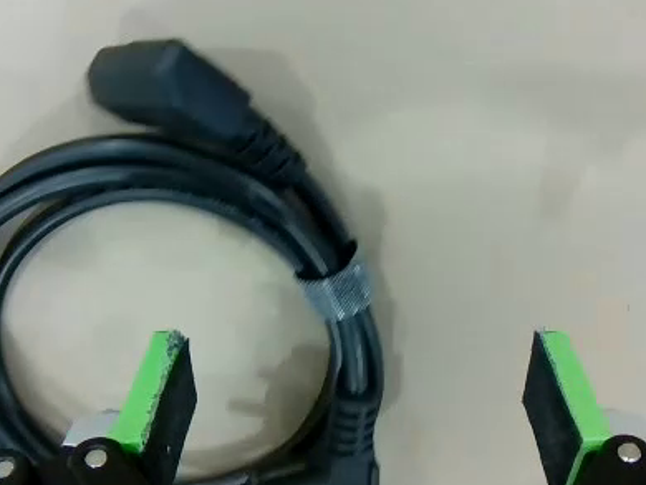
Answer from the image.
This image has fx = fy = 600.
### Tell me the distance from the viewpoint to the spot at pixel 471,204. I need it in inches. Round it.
7

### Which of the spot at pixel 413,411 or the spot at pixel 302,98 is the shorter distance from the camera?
spot at pixel 302,98

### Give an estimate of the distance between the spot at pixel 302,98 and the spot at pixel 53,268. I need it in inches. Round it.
4

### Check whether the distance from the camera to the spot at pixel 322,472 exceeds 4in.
Yes

